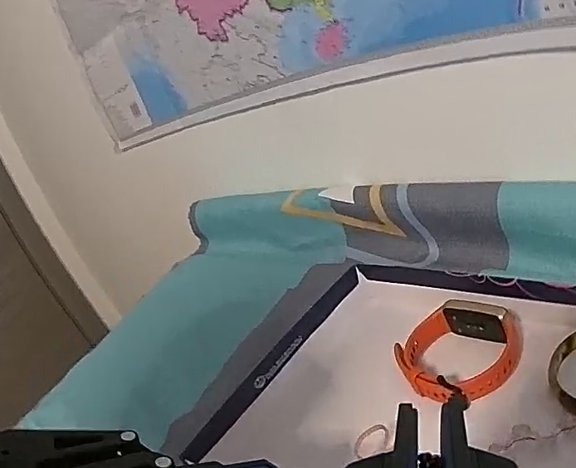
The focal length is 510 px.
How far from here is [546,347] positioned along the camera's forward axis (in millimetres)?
249

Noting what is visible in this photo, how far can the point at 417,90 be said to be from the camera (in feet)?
1.187

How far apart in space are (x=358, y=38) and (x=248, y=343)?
0.253 metres

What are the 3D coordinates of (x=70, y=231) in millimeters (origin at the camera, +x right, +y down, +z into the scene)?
(-640, -21, 1387)

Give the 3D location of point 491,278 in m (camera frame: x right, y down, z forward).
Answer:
(0.120, 0.026, 0.282)

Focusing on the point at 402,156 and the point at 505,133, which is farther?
the point at 402,156

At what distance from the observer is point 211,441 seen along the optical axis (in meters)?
0.292

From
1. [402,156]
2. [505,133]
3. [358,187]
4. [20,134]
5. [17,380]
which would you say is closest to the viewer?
[505,133]

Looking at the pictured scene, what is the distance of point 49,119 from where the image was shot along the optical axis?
0.985 meters

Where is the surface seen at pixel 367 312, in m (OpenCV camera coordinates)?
(0.057, 0.056, 0.360)

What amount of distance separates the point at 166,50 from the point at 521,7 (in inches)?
16.16

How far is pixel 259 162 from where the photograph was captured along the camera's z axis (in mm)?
552

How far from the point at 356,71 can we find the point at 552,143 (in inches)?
6.44

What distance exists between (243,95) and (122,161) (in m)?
0.392

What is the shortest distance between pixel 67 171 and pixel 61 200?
214mm

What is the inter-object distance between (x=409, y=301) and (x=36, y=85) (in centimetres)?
93.6

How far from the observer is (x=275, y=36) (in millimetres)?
429

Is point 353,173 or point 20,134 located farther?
point 20,134

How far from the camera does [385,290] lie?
35.5 cm

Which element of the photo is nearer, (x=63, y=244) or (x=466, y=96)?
(x=466, y=96)

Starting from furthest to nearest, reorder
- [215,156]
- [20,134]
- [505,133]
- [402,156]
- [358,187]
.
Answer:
[20,134]
[215,156]
[358,187]
[402,156]
[505,133]

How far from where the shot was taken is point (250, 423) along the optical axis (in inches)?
12.06

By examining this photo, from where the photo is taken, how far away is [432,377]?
0.255 m
